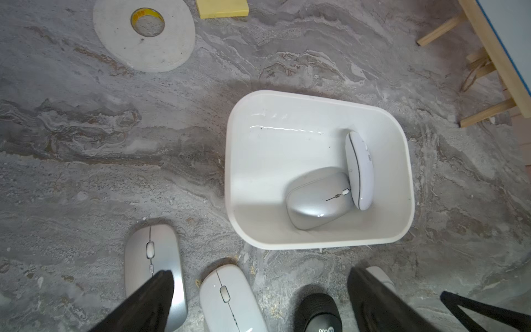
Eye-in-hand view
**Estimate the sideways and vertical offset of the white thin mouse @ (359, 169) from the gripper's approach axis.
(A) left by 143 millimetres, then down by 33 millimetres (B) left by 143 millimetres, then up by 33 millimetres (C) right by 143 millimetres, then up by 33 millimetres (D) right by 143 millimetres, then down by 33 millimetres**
D

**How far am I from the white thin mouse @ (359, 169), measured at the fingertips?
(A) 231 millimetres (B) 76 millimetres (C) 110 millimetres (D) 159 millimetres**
A

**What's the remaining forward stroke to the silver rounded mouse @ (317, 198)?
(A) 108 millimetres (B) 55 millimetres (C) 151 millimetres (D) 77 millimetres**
C

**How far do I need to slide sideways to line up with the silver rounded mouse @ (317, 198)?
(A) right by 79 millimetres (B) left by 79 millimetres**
A

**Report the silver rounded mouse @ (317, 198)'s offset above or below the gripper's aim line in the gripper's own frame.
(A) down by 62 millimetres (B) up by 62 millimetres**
A

